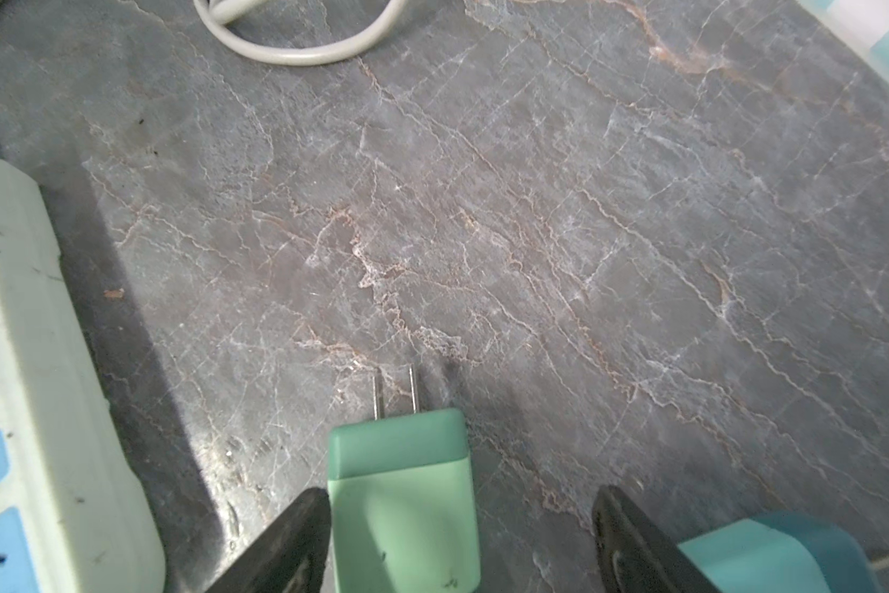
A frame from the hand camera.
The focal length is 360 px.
- measured fingertip distance to the green plug at x=402, y=503 (m): 0.017
- the teal plug at x=780, y=575 lateral displacement (m; positive means right): +0.085
- the teal plug at x=780, y=575 up/down from approach axis (gripper frame) (m; count up as positive): -0.014
